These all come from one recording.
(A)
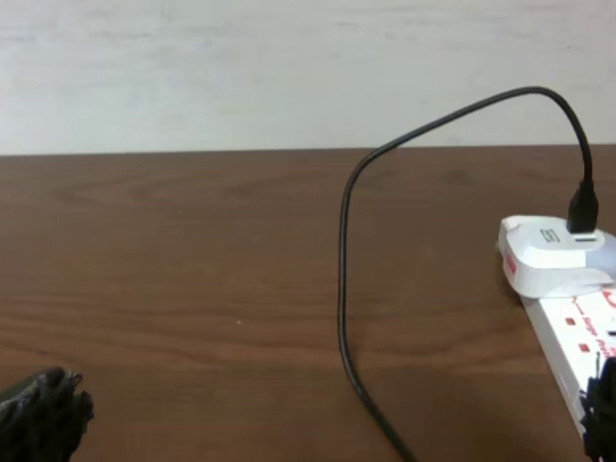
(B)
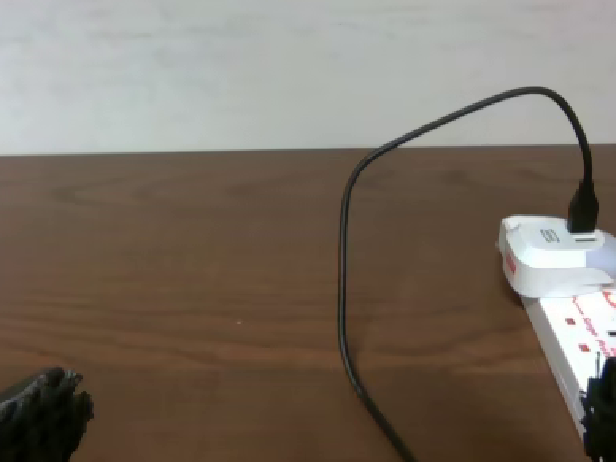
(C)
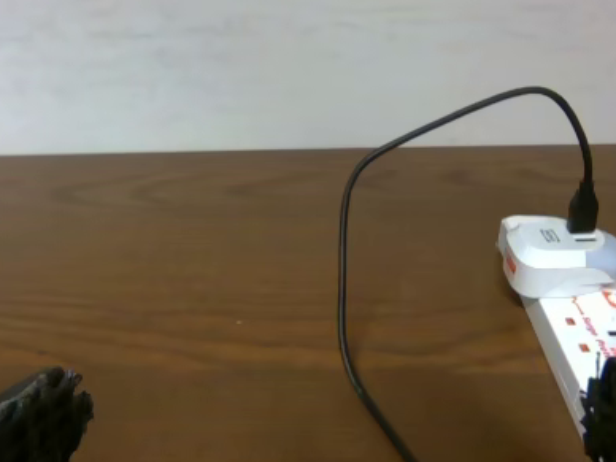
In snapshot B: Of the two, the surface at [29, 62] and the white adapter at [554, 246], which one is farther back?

surface at [29, 62]

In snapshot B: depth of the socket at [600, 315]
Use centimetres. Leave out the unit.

30.0

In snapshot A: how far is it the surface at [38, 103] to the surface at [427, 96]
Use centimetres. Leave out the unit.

44.8

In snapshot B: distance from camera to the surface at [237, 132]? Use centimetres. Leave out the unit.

60.4

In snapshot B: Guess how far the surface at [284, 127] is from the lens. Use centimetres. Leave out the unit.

59.5

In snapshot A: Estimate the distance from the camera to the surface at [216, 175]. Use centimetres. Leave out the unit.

57.0

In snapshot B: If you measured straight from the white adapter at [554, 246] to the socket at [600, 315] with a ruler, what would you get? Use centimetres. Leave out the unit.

4.8

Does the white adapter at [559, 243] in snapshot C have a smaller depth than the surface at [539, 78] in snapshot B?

yes

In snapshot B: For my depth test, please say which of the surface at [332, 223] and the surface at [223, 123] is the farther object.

surface at [223, 123]

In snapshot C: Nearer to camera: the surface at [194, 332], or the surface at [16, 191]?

surface at [194, 332]

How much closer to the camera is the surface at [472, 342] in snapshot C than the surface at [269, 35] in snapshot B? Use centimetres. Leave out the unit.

21.3

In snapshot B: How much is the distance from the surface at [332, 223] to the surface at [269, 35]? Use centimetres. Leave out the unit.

22.1

